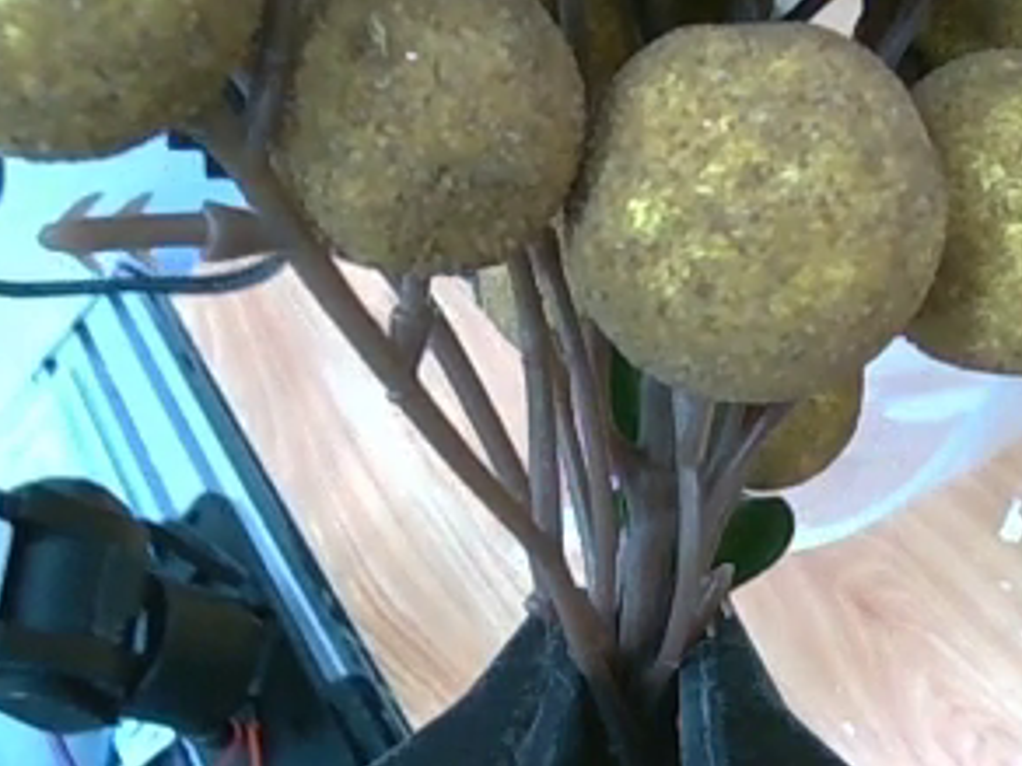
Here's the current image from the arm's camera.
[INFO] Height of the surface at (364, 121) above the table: 35.9 centimetres
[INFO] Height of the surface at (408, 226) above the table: 35.3 centimetres
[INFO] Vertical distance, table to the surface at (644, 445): 31.8 centimetres
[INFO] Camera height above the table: 40.7 centimetres
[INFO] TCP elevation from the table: 28.8 centimetres
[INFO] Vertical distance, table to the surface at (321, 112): 36.1 centimetres
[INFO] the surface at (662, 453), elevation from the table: 31.6 centimetres
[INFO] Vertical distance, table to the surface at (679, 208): 34.5 centimetres
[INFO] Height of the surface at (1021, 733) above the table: 0.0 centimetres
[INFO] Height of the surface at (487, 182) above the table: 35.2 centimetres
